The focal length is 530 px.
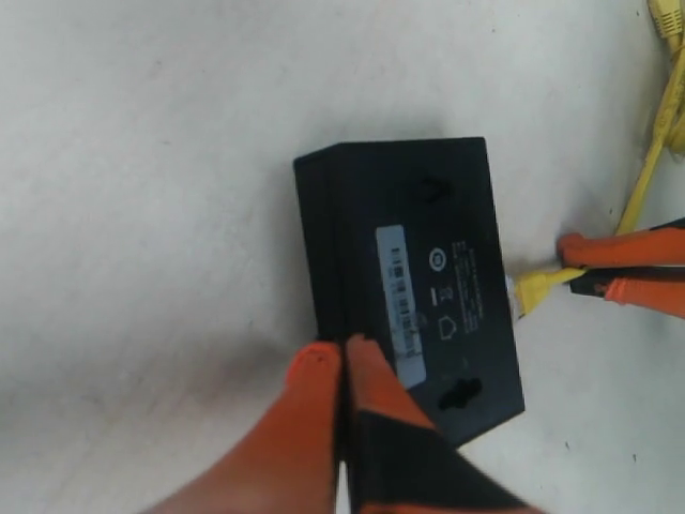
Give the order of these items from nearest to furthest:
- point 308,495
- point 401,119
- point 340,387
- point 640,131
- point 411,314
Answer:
point 308,495 → point 340,387 → point 411,314 → point 401,119 → point 640,131

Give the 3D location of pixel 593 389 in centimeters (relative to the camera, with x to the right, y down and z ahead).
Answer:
(9.8, 6.1, 20.7)

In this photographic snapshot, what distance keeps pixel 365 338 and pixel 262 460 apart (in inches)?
1.91

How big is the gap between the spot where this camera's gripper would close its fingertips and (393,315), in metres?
0.017

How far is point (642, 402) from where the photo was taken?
228 mm

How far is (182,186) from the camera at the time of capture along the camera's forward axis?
0.120m

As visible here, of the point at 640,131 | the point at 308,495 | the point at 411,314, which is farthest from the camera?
the point at 640,131

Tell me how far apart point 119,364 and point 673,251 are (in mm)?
168

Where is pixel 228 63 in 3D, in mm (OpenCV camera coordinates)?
(-27, -41, 128)

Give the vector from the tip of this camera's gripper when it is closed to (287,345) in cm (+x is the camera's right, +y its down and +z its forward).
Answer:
(-1.5, -0.4, 1.2)

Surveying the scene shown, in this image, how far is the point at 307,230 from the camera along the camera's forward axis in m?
0.130

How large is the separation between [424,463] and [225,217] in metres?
0.074

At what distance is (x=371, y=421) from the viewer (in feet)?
0.269

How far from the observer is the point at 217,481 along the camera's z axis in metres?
0.064

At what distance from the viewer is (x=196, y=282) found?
12.0 centimetres

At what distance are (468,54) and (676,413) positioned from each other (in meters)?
0.195

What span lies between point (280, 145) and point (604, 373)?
163 millimetres

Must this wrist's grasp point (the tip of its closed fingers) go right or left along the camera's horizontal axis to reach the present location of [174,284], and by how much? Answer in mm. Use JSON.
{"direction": "left", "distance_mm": 38}

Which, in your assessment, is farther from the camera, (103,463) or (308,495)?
(103,463)

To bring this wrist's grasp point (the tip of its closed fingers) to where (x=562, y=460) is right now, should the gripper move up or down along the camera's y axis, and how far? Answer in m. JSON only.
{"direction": "down", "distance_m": 0.050}

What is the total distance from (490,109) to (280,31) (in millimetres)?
82

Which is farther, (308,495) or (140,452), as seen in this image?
(140,452)

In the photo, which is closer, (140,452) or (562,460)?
(140,452)

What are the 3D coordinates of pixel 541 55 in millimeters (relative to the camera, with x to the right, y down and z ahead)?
(76, -68, 202)

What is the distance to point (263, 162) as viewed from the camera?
0.431 feet

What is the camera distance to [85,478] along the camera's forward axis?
10.4 centimetres

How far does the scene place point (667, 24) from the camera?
262 mm
